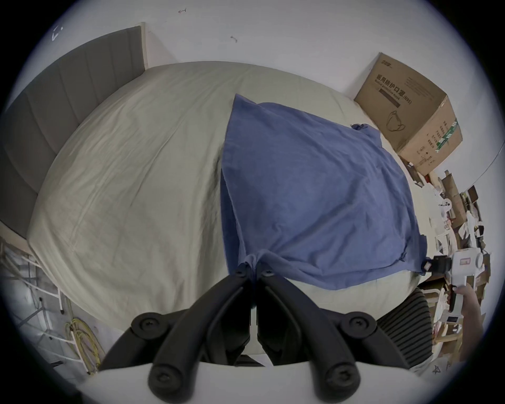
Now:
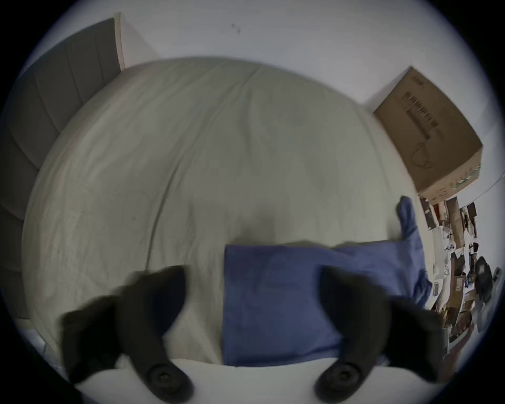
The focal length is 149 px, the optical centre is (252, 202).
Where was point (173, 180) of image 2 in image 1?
[196, 112]
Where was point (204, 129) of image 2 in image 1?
[217, 94]
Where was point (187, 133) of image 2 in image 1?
[205, 95]
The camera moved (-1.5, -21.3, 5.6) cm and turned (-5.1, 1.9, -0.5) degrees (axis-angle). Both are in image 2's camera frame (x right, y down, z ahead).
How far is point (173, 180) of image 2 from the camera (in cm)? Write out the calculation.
In image 1: (196, 112)
Lens distortion: too large to triangulate
Estimated depth: about 22.9 cm
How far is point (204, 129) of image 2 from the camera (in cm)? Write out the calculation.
In image 1: (217, 94)
Lens distortion: too large to triangulate
Estimated depth: about 28.9 cm
